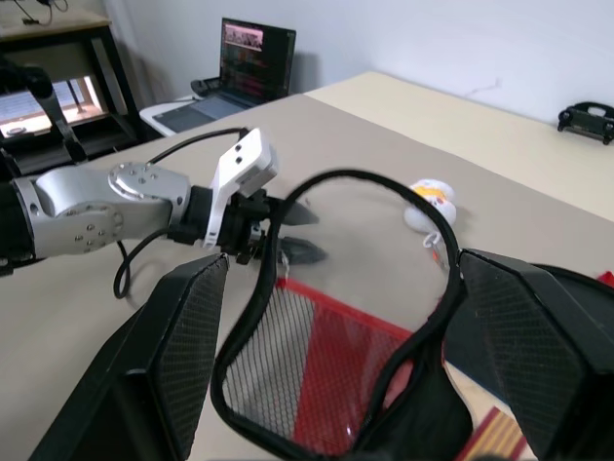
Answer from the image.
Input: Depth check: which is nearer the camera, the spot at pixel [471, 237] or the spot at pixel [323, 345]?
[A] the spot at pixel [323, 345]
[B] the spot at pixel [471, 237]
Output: A
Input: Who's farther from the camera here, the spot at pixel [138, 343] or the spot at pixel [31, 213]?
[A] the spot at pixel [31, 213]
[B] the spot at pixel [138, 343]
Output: A
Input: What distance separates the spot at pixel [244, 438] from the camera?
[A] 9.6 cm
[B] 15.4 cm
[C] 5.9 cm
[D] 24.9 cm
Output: D
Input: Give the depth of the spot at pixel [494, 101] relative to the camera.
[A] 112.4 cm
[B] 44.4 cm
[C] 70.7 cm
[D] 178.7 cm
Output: C
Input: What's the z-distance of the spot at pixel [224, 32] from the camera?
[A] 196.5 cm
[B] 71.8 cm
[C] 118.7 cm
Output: C
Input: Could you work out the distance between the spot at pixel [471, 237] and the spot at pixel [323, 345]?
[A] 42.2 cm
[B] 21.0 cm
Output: B
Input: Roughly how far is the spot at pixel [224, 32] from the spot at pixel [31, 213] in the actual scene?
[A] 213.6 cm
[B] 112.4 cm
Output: B
